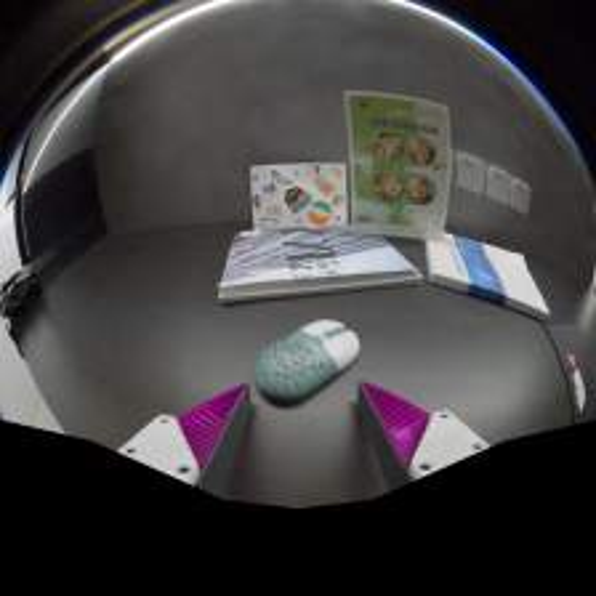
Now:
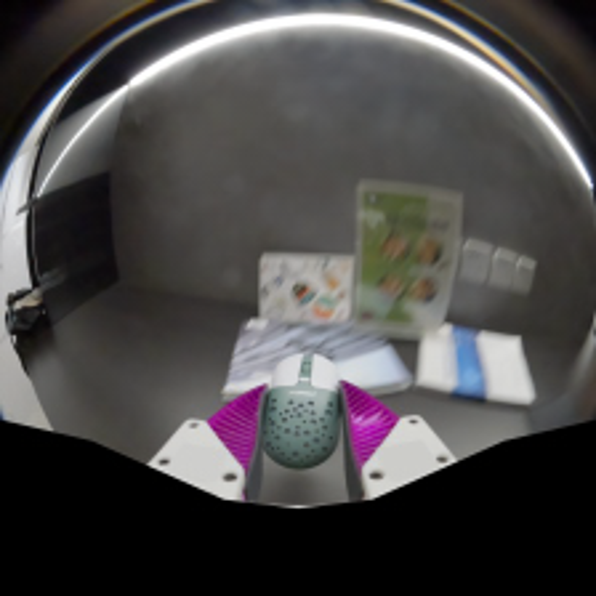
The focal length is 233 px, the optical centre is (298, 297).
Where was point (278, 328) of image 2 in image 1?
[273, 234]
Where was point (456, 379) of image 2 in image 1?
[468, 278]
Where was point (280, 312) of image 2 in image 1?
[275, 219]
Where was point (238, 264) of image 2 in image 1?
[227, 183]
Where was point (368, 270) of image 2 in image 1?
[362, 169]
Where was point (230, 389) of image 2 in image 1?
[225, 285]
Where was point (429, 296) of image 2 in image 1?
[428, 197]
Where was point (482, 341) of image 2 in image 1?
[488, 250]
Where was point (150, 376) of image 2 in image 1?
[139, 297]
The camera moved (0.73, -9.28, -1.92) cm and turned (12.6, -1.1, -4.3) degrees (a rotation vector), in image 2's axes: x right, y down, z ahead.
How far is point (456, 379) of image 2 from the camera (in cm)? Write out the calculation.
In image 1: (468, 278)
Lens distortion: too large to triangulate
Estimated depth ~ 32.4 cm
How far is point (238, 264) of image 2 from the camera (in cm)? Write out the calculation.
In image 1: (227, 183)
Lens distortion: too large to triangulate
Estimated depth ~ 59.3 cm
